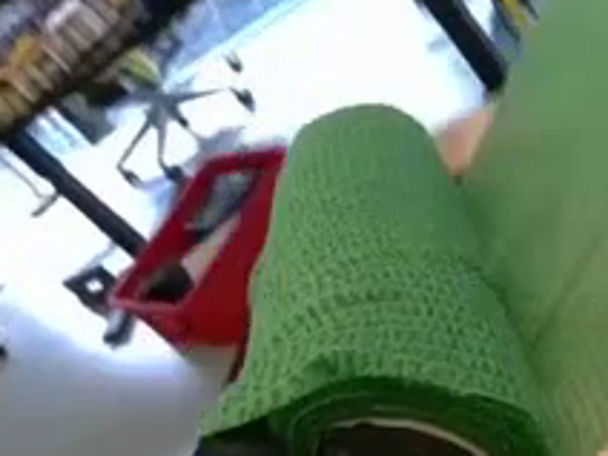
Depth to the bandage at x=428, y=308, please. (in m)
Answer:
0.11 m
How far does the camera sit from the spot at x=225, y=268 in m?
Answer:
2.49 m
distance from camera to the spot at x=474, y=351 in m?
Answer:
0.10 m
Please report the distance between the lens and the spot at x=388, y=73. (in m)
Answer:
3.14 m
